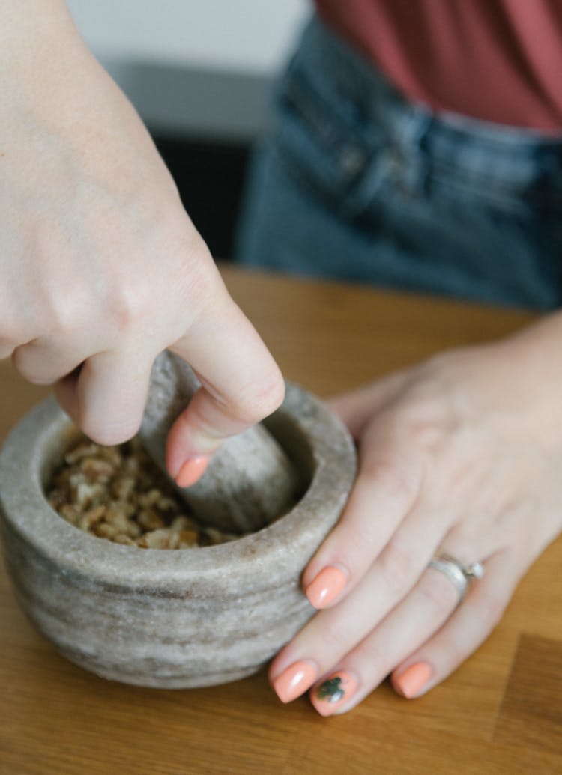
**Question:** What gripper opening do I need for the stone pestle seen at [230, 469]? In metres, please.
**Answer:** 0.035 metres.

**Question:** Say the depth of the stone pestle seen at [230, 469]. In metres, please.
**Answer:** 0.526 metres.

